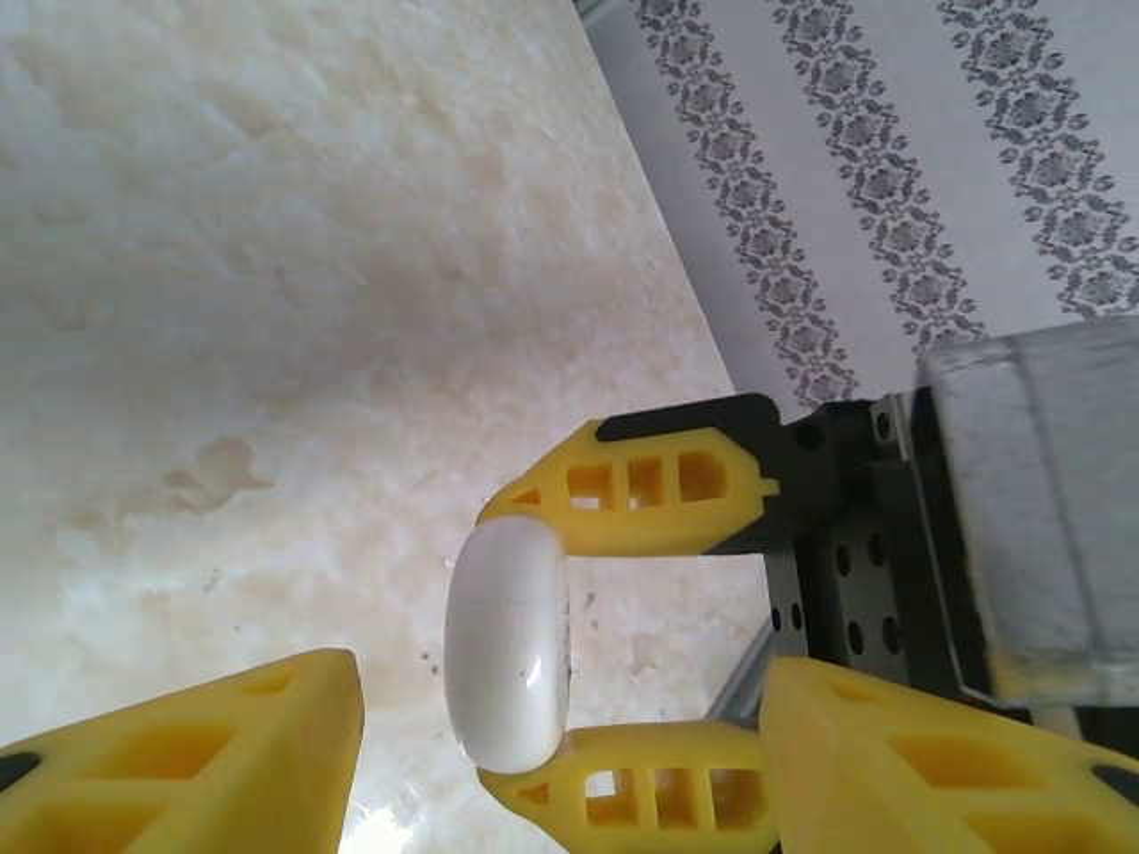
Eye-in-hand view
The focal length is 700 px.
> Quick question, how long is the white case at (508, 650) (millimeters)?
Roughly 47 mm.
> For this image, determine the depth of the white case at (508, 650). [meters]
Roughly 0.122 m.
